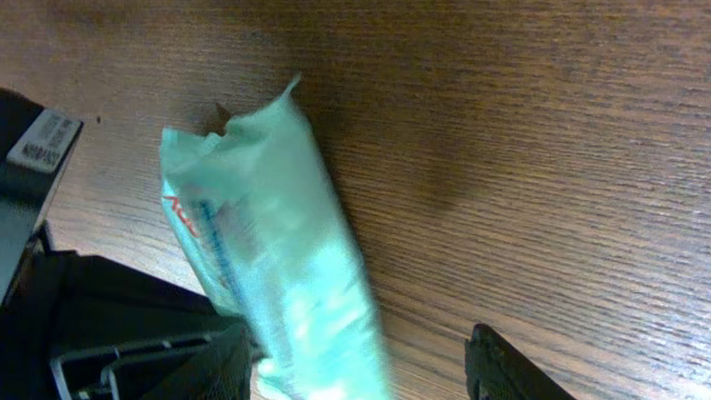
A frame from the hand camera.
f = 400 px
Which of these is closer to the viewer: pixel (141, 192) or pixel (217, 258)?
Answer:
Pixel (217, 258) is nearer the lens.
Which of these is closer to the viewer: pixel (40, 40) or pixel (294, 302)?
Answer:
Pixel (294, 302) is nearer the lens.
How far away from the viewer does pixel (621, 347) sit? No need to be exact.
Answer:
Roughly 4 inches.
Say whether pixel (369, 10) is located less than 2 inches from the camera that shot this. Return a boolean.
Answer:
False
